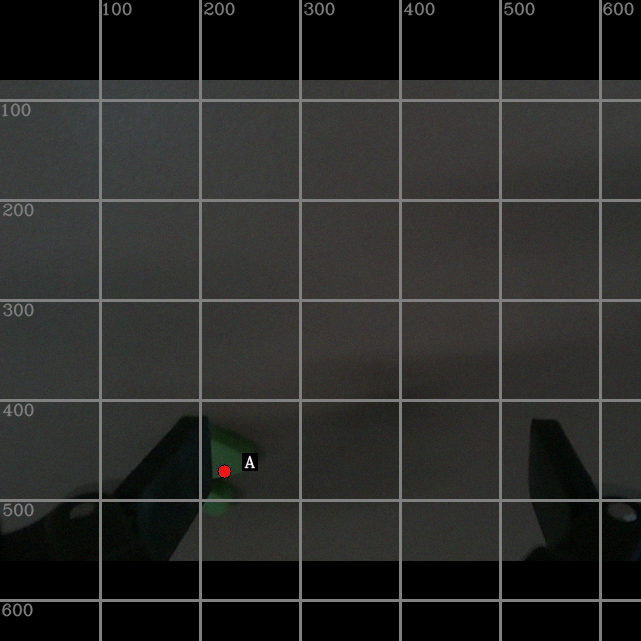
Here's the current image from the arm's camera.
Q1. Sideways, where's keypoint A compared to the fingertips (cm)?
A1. 6 centimetres to the left.

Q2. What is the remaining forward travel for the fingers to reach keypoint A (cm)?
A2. 4 centimetres.

